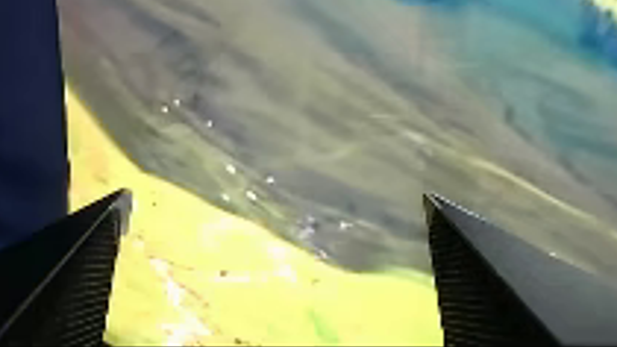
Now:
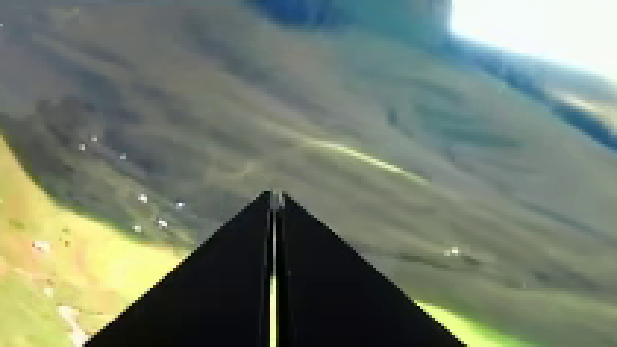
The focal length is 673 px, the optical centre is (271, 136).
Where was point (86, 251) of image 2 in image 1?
[173, 216]
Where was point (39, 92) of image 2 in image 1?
[113, 41]
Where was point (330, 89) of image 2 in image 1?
[442, 75]
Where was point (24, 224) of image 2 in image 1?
[109, 181]
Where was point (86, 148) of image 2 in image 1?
[169, 111]
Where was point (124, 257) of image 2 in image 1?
[213, 226]
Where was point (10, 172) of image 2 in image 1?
[87, 125]
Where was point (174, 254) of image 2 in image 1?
[265, 230]
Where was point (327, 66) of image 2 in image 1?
[440, 48]
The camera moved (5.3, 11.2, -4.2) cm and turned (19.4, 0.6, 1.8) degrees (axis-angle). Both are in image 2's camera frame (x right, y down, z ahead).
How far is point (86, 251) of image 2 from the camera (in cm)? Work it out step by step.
Same point in image 1: (173, 216)
Lens distortion: small
Corrected for the turn = (173, 216) rotated by (-19.4, -0.6, -1.8) degrees = (162, 471)
Disparity in y = 471 - 251 = 220 px
Pixels from centre = 471 - 136 = 335 px
Depth = (focal length * move down - pixels from centre * move ahead) / disparity = (673 * 11.2 - 335 * (-4.2)) / 220 = (7537.6 - (-1407)) / 220 = 8944.6 / 220 = 40.7 cm
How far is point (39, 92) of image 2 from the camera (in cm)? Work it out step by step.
Same point in image 1: (113, 41)
Lens distortion: small
Corrected for the turn = (113, 41) rotated by (-19.4, -0.6, -1.8) degrees = (104, 277)
Disparity in y = 277 - 92 = 185 px
Pixels from centre = 277 - 136 = 141 px
Depth = (focal length * move down - pixels from centre * move ahead) / disparity = (673 * 11.2 - 141 * (-4.2)) / 185 = (7537.6 - (-592.2)) / 185 = 8129.8 / 185 = 43.9 cm
